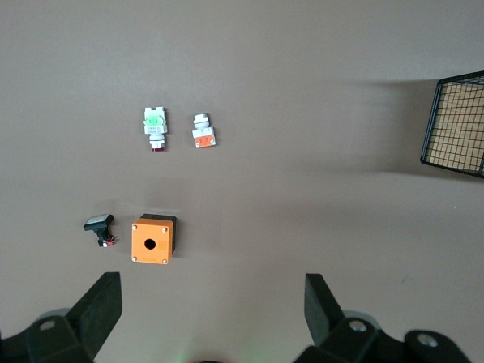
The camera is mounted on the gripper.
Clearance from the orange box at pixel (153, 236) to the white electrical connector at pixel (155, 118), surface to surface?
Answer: 12.9 cm
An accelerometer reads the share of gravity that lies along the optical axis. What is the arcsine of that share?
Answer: 78 degrees
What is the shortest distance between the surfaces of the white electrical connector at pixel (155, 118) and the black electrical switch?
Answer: 16.5 cm
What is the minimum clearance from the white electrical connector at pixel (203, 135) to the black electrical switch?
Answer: 23.2 cm
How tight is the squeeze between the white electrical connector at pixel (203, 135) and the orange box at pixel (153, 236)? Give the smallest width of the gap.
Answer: 14.7 cm
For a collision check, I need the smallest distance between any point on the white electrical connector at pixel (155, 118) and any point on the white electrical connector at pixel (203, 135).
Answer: 5.1 cm
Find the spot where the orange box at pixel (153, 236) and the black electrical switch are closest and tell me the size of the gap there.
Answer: 6.1 cm
